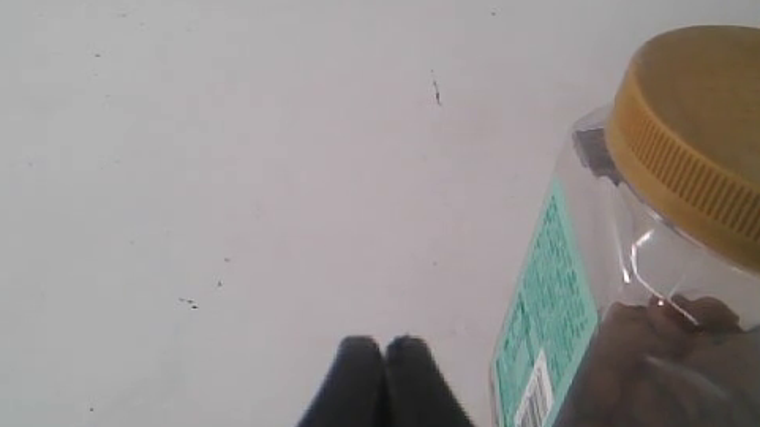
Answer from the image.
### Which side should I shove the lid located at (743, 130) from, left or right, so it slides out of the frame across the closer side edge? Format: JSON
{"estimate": "left"}

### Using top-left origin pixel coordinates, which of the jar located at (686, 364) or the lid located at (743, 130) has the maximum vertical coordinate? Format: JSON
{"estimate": "the jar"}

